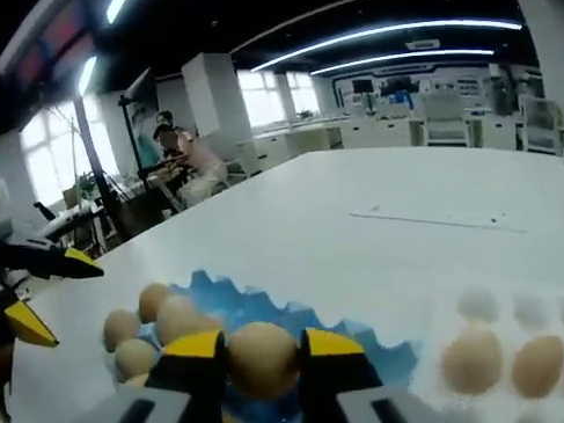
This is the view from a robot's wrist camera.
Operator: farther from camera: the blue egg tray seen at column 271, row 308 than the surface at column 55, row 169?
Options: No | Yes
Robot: No
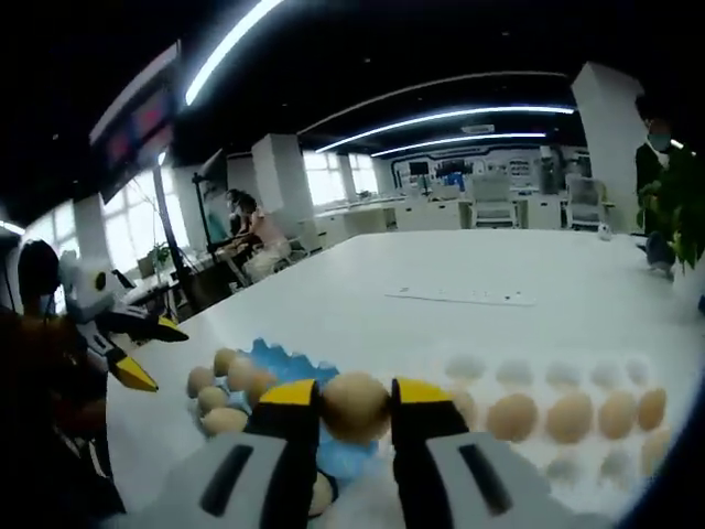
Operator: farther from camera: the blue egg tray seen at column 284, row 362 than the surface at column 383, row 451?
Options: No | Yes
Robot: Yes
